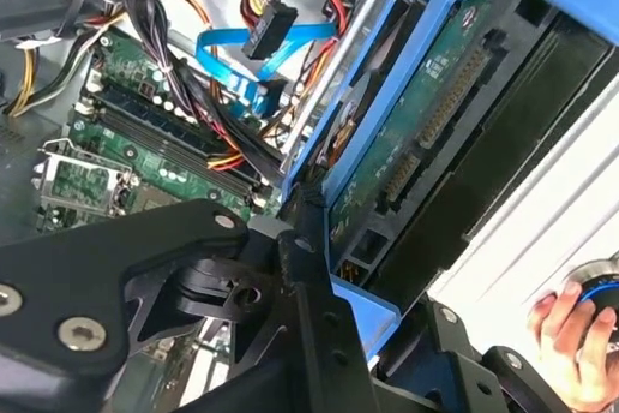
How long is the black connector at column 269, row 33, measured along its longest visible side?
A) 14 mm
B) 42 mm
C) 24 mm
C
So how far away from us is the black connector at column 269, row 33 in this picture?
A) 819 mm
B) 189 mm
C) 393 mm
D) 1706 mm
B
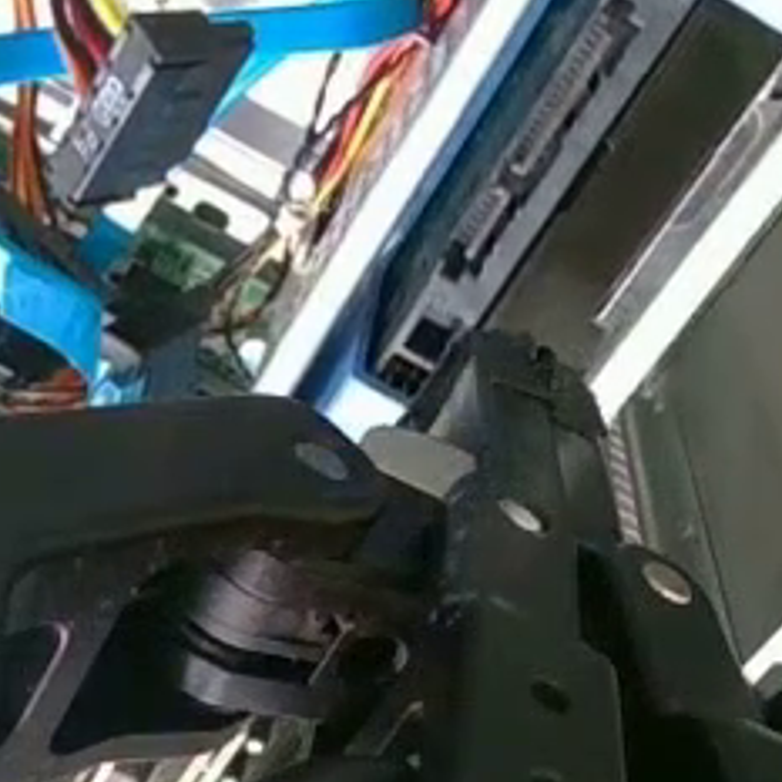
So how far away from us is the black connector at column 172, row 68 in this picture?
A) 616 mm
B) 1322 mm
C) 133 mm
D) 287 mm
C
